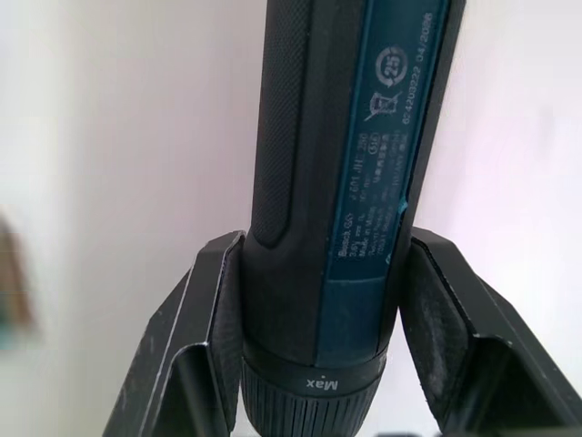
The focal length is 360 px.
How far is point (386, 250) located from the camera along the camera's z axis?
70mm

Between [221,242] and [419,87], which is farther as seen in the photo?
[221,242]

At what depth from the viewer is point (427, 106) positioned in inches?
2.49

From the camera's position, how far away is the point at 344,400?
0.263ft

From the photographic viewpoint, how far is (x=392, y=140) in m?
0.06

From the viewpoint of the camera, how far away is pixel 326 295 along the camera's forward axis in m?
0.07

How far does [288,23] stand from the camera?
0.201ft

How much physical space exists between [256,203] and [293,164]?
13mm

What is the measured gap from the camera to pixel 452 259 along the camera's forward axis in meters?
0.07

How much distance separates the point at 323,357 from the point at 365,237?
0.095 ft

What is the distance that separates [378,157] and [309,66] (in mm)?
20

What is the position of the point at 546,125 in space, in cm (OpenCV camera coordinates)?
(8.6, -3.0, 11.8)

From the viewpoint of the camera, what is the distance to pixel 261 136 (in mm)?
70

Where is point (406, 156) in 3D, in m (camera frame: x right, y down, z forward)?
(0.021, -0.011, 0.064)

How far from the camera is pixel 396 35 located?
0.185 feet

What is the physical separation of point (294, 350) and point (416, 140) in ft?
0.16

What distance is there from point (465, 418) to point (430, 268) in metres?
0.03

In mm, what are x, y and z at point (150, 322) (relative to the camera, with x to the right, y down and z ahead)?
(-25, 19, 63)

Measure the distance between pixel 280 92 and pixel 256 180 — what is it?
0.059 feet
